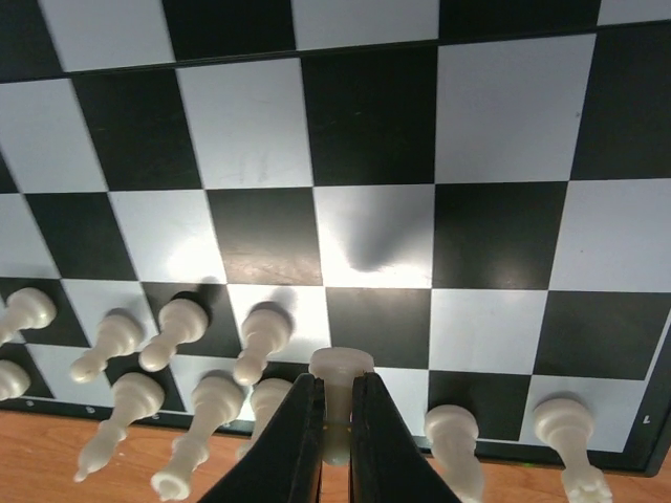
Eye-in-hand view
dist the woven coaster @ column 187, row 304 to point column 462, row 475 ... can't see any woven coaster
